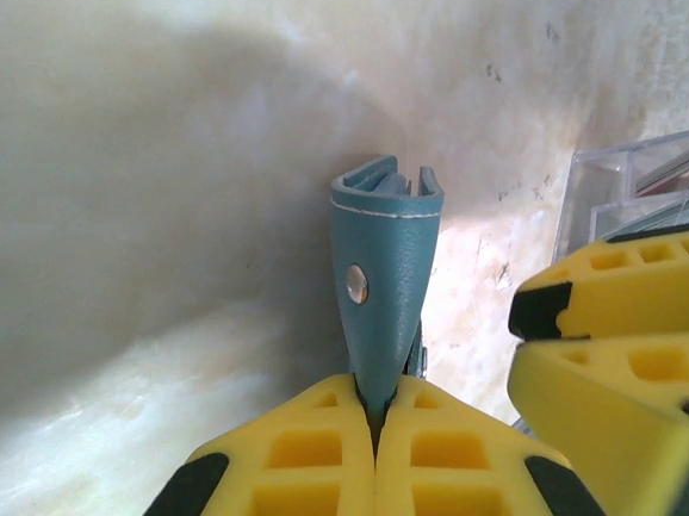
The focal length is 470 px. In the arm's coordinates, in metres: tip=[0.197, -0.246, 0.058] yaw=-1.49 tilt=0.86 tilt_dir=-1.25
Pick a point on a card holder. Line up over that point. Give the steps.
Card holder: at (383, 278)
Spot straight below the gripper: (245, 332)
Gap right in the picture ~ -0.004 m
Gap up in the picture ~ 0.029 m
Picture right, in the arm's axes = (cos(yaw), sin(yaw)) = (cos(-1.49), sin(-1.49)) = (0.081, -0.997)
Picture up, in the arm's axes = (-sin(yaw), cos(yaw)) = (0.997, 0.081)
Move = gap right * picture right + gap up * picture up = -0.004 * (0.081, -0.997) + 0.029 * (0.997, 0.081) = (0.029, 0.006) m
Goal = tip + move = (0.197, -0.246) + (0.029, 0.006) = (0.226, -0.240) m
Distance to move = sqrt(0.029**2 + 0.006**2) = 0.030 m
Lined up already (within 0.02 m)? 0.030 >= 0.02, so no
